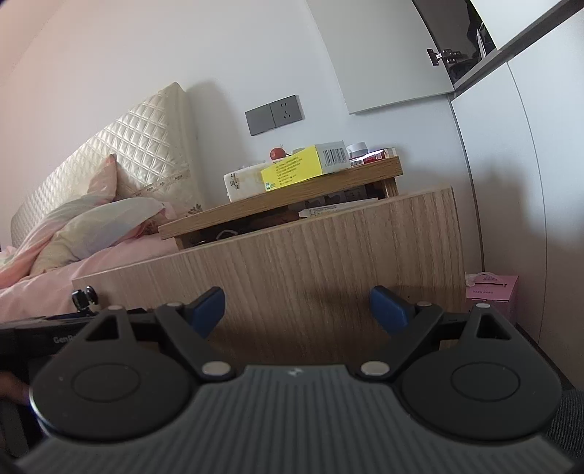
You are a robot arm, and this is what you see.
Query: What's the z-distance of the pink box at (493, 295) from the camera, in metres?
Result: 0.475 m
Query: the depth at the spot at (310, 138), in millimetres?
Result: 792 mm
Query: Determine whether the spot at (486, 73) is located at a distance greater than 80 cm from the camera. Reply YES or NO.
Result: NO
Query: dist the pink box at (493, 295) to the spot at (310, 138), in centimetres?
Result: 66.0 cm
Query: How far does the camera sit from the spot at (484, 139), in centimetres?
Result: 55.3 cm
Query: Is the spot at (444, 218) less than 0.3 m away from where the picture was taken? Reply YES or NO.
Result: YES
